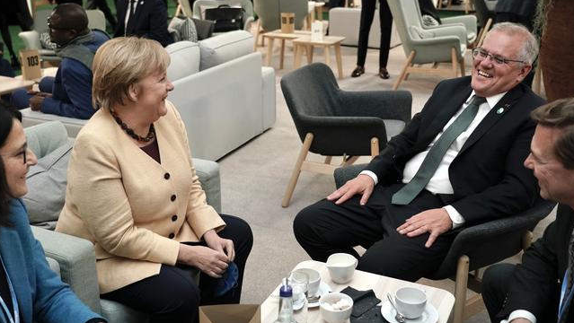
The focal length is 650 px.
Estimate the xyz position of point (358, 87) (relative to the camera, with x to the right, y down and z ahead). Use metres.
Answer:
(0.74, -0.77, 6.68)

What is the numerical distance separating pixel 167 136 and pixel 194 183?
0.89 feet

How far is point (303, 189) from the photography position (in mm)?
4246

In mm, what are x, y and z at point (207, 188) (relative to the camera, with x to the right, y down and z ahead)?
(-348, 119, 2812)

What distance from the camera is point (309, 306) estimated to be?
78.5 inches

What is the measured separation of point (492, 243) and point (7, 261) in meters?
1.70

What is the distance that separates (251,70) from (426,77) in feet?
9.54

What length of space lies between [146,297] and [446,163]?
1.35 metres

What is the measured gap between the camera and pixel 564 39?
395 cm

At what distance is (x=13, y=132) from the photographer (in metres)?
1.71

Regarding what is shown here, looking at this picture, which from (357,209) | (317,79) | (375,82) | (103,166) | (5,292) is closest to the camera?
(5,292)

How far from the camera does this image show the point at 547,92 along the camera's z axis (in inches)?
162

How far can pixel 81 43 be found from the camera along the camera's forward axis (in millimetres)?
3694

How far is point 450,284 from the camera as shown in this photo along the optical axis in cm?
313

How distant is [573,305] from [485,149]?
2.87 feet

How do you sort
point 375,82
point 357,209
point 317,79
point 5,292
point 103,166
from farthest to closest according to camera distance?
point 375,82 → point 317,79 → point 357,209 → point 103,166 → point 5,292

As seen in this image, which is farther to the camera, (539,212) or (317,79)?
(317,79)

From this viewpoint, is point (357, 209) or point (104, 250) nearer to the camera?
point (104, 250)

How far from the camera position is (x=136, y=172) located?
2.25m

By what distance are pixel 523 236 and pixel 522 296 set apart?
62 centimetres

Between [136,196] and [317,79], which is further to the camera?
[317,79]

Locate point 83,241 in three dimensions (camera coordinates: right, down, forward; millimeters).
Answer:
(-674, 266, 2132)

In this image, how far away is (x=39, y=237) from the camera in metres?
2.17
